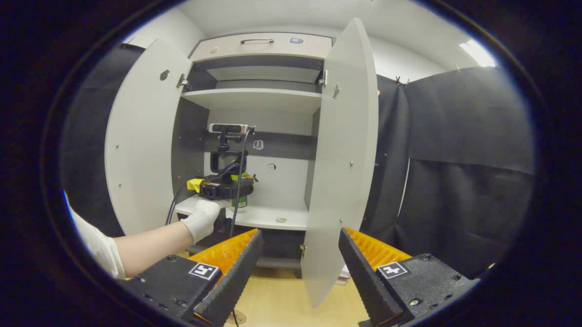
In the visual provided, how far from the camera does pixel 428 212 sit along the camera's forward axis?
69.3 cm

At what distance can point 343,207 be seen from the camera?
0.225 m

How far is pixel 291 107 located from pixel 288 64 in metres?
0.200

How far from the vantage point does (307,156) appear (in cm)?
67.5

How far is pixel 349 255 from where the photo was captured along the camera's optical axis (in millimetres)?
98

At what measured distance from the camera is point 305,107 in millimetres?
559

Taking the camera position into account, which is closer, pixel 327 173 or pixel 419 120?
pixel 327 173

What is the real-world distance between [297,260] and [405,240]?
891 mm

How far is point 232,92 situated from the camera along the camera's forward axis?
0.428m

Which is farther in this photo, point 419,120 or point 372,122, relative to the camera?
point 419,120

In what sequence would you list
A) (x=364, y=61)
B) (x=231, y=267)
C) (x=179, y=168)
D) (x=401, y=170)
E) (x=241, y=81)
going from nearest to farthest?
1. (x=231, y=267)
2. (x=364, y=61)
3. (x=179, y=168)
4. (x=241, y=81)
5. (x=401, y=170)

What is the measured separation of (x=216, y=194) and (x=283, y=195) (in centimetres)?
42.6

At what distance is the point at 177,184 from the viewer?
1.475 feet

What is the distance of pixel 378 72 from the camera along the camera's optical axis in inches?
36.09

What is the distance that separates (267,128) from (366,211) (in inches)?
35.60

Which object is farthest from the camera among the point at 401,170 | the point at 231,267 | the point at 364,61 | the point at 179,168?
the point at 401,170

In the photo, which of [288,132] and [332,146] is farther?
[288,132]

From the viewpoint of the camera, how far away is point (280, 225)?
1.450 feet

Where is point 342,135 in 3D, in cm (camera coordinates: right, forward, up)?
(8.8, 26.0, 5.6)

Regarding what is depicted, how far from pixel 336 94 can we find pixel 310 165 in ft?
1.189

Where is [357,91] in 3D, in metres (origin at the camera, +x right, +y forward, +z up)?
(0.098, 0.201, 0.124)

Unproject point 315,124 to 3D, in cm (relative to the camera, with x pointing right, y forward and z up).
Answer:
(9.0, 57.5, 16.5)

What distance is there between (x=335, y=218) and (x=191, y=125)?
1.994ft
